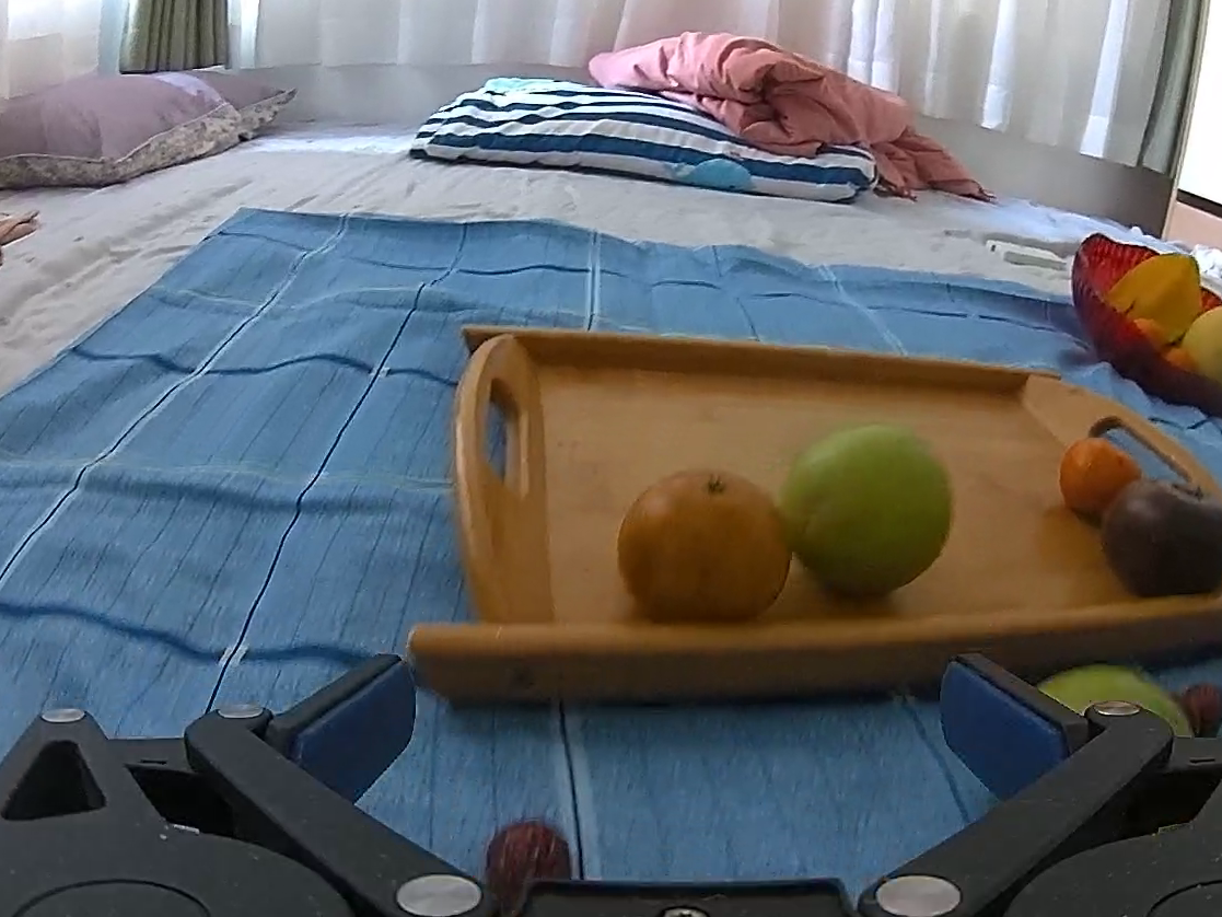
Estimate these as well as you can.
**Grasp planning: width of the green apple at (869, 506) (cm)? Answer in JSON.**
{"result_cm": 5.8}

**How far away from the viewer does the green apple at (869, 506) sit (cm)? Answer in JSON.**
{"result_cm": 25.4}

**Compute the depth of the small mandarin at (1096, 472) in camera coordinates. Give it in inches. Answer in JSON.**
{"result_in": 13.9}

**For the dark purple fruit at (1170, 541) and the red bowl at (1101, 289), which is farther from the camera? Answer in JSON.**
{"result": "red bowl"}

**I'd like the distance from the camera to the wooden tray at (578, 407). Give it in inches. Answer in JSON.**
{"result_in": 15.5}

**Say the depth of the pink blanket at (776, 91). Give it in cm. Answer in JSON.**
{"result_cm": 113.8}

